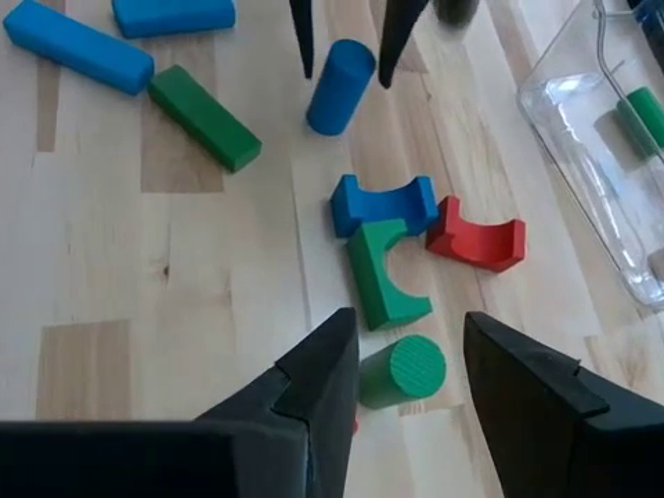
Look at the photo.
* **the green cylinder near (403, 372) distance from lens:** 20.3 cm
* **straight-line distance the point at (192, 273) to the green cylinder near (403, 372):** 13.0 cm
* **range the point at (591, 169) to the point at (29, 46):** 42.5 cm
